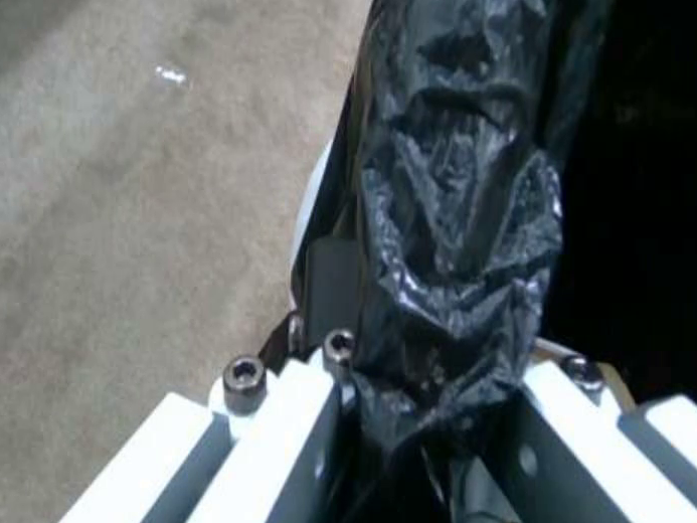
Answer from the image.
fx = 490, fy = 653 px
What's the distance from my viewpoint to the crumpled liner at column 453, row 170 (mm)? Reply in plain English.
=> The crumpled liner at column 453, row 170 has a depth from the camera of 83 millimetres.
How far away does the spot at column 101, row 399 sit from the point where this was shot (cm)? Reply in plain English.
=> The distance from the camera to the spot at column 101, row 399 is 47.7 centimetres.
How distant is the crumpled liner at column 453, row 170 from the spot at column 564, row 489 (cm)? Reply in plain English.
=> The actual distance between the spot at column 564, row 489 and the crumpled liner at column 453, row 170 is close to 4.1 centimetres.
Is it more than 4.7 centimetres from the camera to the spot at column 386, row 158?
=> Yep.
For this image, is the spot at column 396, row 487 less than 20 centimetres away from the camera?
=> Yep.
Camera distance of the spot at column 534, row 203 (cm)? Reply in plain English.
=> The camera is separated from the spot at column 534, row 203 by 8.4 centimetres.
